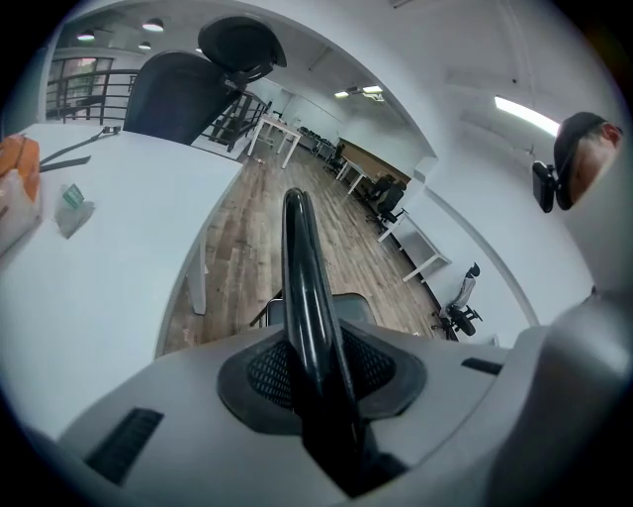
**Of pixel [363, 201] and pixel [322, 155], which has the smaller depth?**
pixel [363, 201]

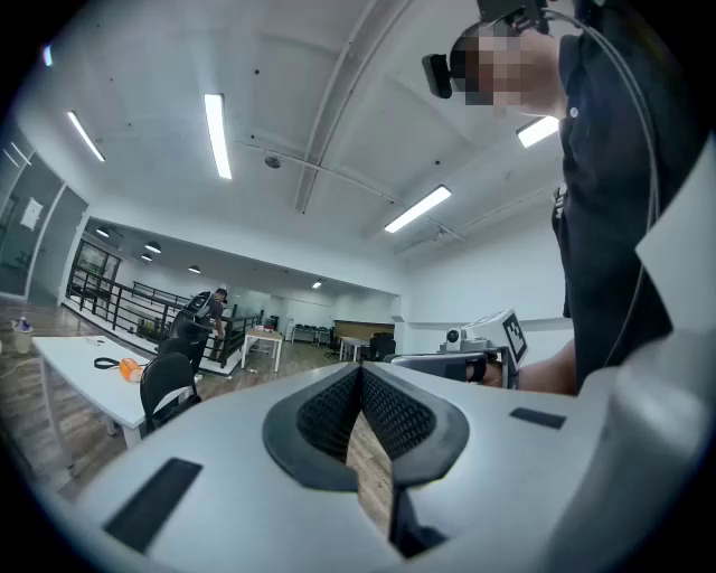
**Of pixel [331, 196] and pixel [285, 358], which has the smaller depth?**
pixel [331, 196]

